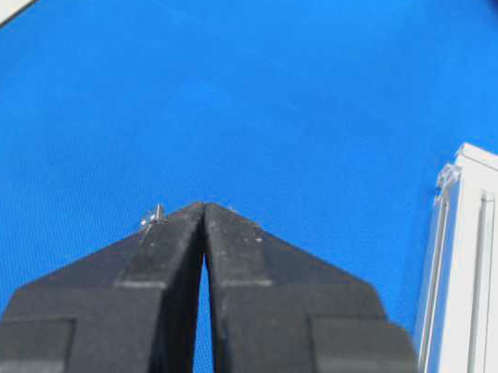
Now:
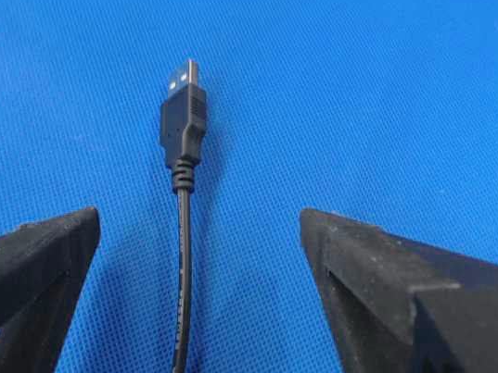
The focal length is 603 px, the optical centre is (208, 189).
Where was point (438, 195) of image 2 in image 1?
hidden
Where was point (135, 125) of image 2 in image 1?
hidden
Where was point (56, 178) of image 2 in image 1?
hidden
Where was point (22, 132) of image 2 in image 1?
[26, 249]
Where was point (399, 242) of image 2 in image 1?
on the gripper
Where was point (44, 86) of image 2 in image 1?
[45, 215]
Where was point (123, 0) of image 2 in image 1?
[111, 154]
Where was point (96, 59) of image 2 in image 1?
[87, 198]
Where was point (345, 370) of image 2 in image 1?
on the gripper
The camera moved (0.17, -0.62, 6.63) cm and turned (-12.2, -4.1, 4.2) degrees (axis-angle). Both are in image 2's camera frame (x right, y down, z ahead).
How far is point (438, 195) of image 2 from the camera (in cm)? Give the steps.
In image 1: hidden, so can't triangulate
Estimated depth ≈ 20.0 cm
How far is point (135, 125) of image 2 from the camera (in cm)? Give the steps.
In image 1: hidden, so can't triangulate
Estimated depth ≈ 20.3 cm
